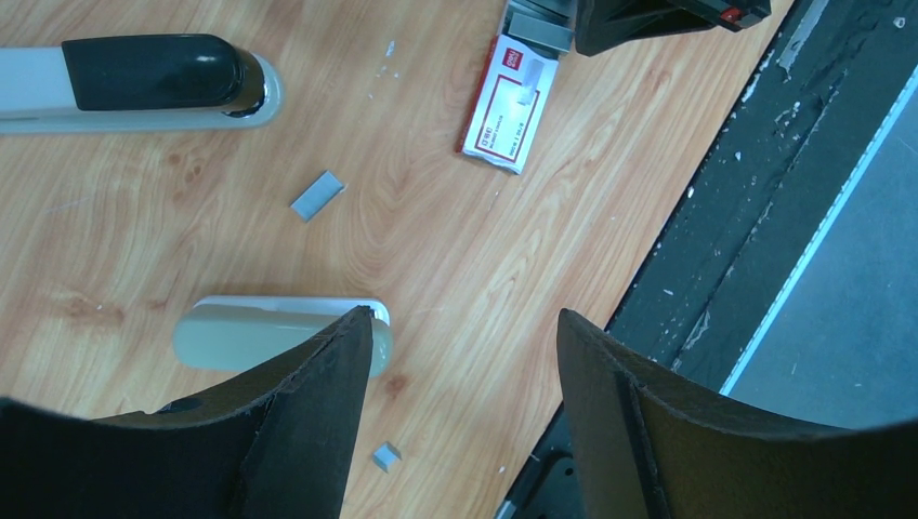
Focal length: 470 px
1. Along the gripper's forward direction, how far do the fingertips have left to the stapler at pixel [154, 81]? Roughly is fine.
9 centimeters
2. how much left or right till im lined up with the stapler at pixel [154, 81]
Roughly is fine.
12 centimeters left
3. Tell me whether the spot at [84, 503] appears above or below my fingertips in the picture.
below
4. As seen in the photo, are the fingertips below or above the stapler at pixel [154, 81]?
below
